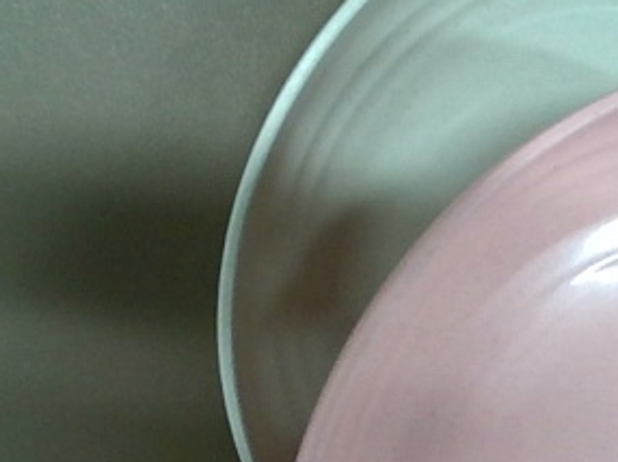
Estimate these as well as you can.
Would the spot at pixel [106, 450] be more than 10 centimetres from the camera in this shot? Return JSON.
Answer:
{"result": true}
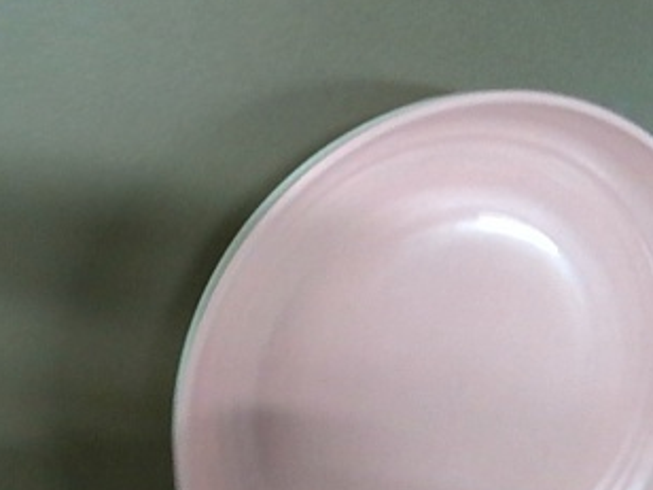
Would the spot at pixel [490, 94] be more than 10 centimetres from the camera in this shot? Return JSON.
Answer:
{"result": true}
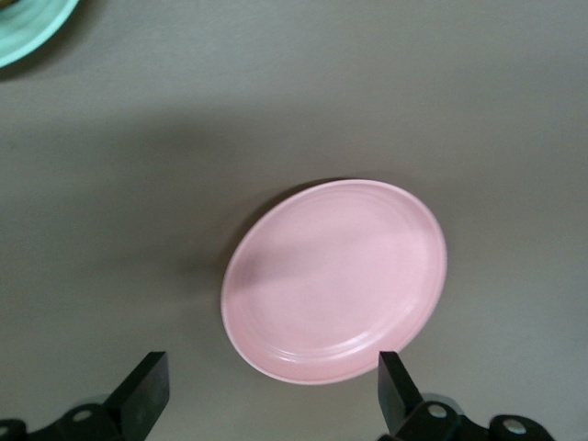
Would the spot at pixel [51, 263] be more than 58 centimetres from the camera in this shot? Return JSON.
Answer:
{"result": false}
